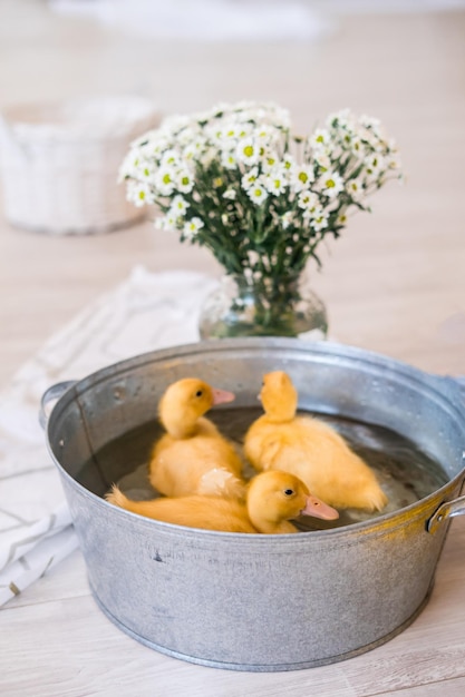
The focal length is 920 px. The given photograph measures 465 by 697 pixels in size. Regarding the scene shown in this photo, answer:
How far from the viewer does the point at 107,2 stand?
593cm

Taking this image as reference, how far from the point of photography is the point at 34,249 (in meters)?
2.39

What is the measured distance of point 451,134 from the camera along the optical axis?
130 inches

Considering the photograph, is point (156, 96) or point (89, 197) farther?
point (156, 96)

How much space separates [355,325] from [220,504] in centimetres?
91

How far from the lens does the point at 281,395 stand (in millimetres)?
1204

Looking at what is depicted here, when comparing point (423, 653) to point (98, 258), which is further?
point (98, 258)

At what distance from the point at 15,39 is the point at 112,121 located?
2.77 m

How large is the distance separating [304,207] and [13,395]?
0.63m

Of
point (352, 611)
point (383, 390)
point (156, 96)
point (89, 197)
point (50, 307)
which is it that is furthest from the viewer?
point (156, 96)

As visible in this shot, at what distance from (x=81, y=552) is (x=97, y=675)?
0.61 ft

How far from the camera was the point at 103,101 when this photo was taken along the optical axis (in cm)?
279

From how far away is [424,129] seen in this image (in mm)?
3352

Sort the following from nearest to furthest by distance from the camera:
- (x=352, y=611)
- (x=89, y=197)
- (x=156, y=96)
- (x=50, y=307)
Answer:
(x=352, y=611) → (x=50, y=307) → (x=89, y=197) → (x=156, y=96)

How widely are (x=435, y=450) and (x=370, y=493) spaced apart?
0.16 meters

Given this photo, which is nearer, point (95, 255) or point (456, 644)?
point (456, 644)

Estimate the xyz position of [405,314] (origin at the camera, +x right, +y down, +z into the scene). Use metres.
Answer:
(0.36, -0.07, 1.92)

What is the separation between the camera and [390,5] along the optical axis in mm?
6098

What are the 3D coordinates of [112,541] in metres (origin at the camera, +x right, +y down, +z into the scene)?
(-0.13, 0.21, 0.98)

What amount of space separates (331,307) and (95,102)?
121 centimetres

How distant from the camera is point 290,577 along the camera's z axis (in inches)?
36.2

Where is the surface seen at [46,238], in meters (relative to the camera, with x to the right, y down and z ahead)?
(-0.50, -0.29, 2.48)

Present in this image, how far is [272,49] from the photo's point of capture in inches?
193
